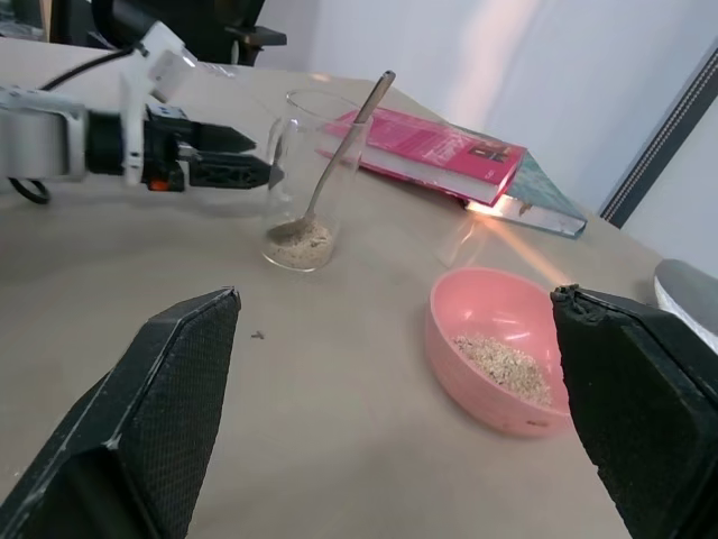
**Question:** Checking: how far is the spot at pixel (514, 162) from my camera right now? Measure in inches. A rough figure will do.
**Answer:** The spot at pixel (514, 162) sits about 21 in away.

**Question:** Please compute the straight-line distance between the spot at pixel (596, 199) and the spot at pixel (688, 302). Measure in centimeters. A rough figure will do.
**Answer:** Roughly 50 cm.

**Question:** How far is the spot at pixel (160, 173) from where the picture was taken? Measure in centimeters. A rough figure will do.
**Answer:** Roughly 33 cm.

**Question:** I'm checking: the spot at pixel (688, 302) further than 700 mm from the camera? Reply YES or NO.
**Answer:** NO

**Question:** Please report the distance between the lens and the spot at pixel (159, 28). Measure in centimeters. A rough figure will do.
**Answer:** Somewhere near 30 cm.

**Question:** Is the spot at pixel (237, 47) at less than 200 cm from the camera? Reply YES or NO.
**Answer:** YES

